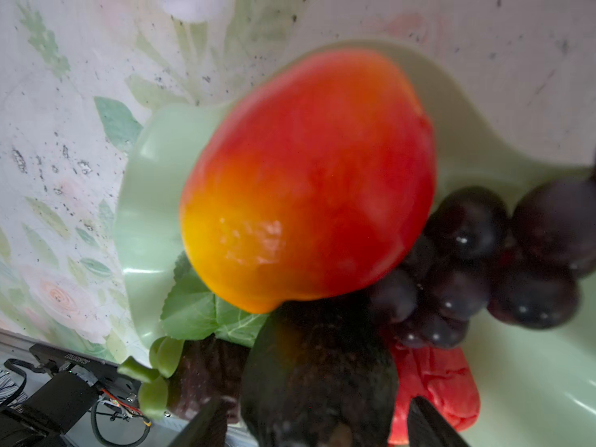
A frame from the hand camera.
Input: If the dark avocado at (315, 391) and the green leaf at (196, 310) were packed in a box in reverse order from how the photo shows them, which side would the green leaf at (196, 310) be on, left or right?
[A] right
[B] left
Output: [A] right
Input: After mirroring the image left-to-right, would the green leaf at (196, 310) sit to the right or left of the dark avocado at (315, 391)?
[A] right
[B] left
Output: [A] right
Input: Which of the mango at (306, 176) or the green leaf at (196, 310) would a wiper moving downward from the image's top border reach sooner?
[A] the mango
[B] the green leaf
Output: [A] the mango
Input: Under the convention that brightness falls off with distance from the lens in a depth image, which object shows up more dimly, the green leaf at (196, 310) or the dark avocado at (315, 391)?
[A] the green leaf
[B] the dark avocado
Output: [A] the green leaf
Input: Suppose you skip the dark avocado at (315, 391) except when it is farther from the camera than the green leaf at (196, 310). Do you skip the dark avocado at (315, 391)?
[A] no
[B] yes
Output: [B] yes
